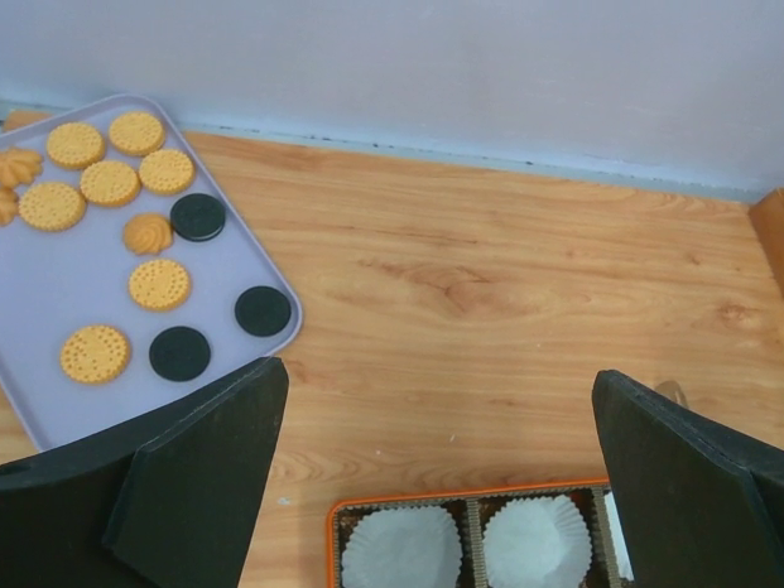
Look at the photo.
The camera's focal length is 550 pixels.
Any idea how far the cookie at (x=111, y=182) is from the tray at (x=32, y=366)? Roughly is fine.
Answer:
About 7 inches apart.
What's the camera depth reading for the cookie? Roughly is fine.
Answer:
Roughly 19 inches from the viewpoint.
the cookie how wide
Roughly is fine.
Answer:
About 2 inches.
